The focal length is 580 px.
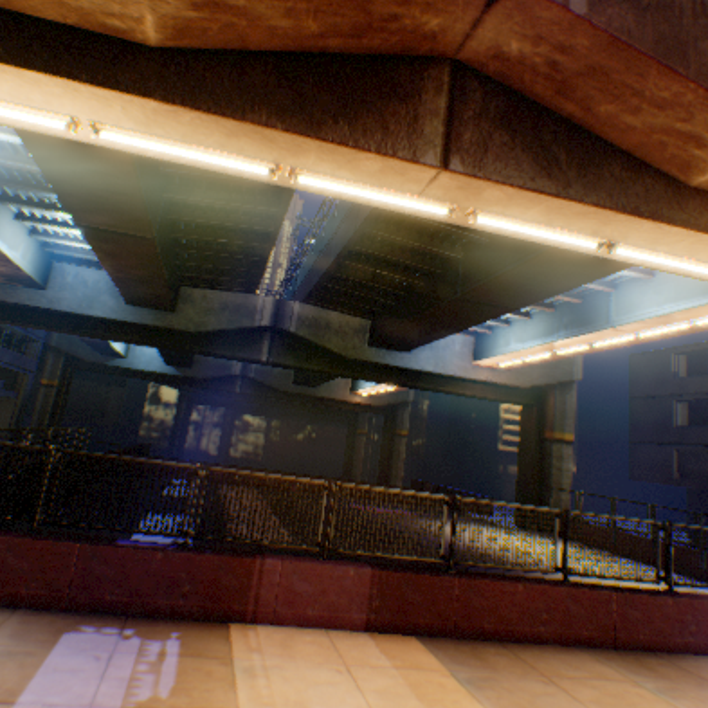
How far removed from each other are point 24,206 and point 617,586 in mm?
19257

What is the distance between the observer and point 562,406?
30.5 metres

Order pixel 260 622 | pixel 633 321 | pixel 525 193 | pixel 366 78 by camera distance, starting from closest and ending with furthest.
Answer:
pixel 366 78 → pixel 525 193 → pixel 260 622 → pixel 633 321

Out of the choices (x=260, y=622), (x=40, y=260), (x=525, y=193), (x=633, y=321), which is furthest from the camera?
(x=40, y=260)

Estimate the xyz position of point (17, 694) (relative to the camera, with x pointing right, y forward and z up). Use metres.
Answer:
(-3.40, 6.25, -3.37)

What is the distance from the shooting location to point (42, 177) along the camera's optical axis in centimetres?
1621

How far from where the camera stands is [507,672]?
8.88m

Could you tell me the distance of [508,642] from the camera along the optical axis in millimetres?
10386

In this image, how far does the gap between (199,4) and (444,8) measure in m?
2.65

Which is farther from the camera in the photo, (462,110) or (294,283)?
(294,283)

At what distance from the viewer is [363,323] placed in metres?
27.9

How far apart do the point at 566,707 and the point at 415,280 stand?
1511 cm

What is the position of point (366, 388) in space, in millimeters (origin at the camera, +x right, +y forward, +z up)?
(1059, 48915, -2491)

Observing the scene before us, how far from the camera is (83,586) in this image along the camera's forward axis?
29.5 feet

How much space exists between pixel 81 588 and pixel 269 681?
135 inches

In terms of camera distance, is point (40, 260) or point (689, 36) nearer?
point (689, 36)

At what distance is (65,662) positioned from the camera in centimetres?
716

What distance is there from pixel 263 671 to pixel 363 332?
20.8 m

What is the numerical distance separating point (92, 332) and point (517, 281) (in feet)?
64.3

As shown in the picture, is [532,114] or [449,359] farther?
[449,359]

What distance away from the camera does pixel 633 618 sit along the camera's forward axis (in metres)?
11.1

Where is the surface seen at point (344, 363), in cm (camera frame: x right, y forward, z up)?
(-45, 2893, -23)

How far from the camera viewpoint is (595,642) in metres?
10.9
